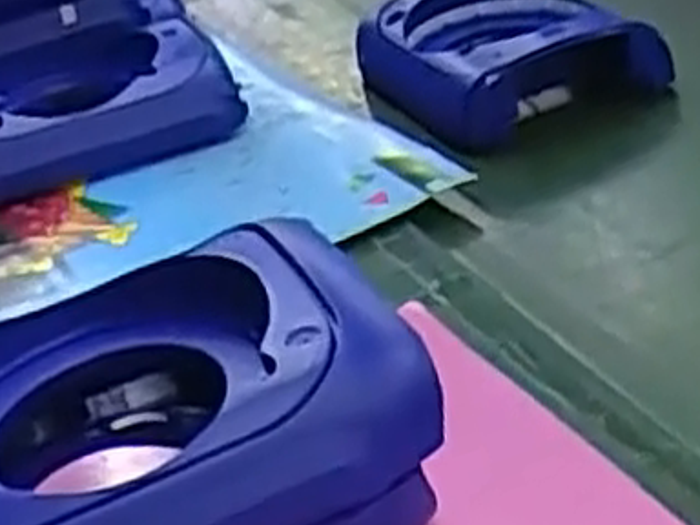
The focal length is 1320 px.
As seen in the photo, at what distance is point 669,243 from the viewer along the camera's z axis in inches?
30.36

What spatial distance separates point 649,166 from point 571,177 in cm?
6.6

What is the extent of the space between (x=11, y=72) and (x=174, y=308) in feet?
1.780

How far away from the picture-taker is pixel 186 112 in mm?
982

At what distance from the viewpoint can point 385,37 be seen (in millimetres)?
1066

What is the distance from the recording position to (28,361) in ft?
1.866

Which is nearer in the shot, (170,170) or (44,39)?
(170,170)

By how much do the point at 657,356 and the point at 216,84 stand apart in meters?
0.431

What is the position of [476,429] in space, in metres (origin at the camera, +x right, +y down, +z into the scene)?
(0.053, 0.070, 0.552)

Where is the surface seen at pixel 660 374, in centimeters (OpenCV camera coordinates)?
(16.9, 6.1, 70.5)

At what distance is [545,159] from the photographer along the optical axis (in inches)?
35.58

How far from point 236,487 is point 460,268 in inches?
12.68

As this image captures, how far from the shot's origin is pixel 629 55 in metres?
0.946

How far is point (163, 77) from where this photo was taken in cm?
98.1

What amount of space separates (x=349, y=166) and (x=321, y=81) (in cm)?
22.7

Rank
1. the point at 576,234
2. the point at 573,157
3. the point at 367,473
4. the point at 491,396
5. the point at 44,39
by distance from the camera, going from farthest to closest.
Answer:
the point at 44,39 → the point at 573,157 → the point at 576,234 → the point at 491,396 → the point at 367,473

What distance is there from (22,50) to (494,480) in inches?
26.72

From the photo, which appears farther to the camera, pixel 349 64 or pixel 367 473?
pixel 349 64

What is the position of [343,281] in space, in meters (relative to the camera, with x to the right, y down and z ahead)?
(-0.002, 0.008, 0.535)

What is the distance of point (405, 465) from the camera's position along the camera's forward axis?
494 millimetres

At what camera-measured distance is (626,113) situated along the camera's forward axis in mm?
949

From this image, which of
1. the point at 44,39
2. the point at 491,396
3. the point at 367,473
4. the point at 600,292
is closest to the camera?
the point at 367,473

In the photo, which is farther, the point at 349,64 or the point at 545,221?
the point at 349,64
